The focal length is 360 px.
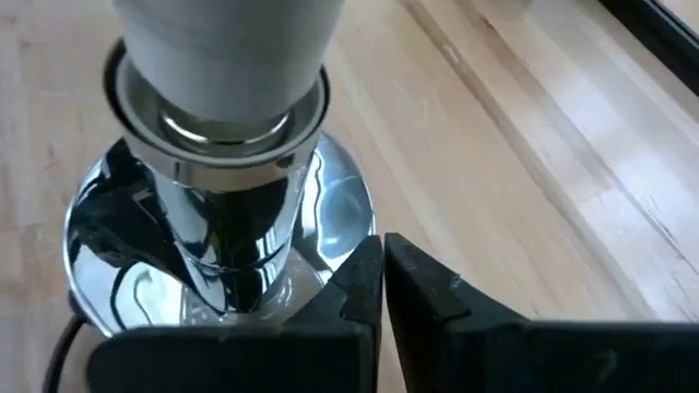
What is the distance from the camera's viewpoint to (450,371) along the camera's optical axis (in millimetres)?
59

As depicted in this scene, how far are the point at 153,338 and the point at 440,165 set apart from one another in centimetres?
15.8

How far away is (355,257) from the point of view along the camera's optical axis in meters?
0.089

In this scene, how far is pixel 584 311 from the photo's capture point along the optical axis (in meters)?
0.155

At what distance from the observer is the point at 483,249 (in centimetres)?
15.8

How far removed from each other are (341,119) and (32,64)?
136 millimetres

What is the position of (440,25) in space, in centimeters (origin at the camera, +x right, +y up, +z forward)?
(5.9, 11.4, 23.5)

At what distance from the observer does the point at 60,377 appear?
0.104 metres

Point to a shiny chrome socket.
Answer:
(224, 236)

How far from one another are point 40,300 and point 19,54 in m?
0.113

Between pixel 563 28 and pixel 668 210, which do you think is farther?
pixel 563 28

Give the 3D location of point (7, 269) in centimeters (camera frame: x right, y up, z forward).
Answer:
(-11.1, -2.3, 11.4)

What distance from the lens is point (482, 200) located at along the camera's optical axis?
0.172m

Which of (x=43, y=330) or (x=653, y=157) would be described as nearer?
(x=43, y=330)

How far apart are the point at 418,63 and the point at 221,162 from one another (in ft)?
0.569

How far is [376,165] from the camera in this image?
16.7 cm

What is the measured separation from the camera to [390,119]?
0.184 metres

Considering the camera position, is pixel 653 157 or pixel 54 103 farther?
pixel 653 157
